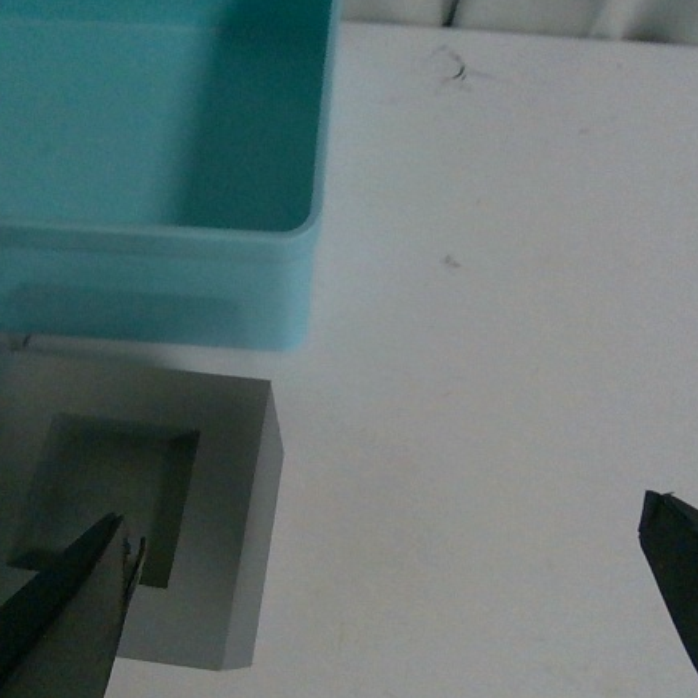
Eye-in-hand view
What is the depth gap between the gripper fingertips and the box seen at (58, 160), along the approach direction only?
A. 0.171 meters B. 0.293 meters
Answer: B. 0.293 meters
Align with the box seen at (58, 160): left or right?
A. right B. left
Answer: B. left
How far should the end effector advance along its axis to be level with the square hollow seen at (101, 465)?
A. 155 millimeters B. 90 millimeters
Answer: B. 90 millimeters
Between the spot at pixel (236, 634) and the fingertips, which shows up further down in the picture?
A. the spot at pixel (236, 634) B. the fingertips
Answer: A. the spot at pixel (236, 634)
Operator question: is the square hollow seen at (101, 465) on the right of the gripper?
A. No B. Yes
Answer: A. No
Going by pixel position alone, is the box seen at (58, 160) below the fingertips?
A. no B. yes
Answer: A. no
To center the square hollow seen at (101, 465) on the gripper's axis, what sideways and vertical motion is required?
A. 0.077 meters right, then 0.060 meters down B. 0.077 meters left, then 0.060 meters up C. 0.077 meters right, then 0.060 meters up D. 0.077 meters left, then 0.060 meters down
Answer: D. 0.077 meters left, then 0.060 meters down
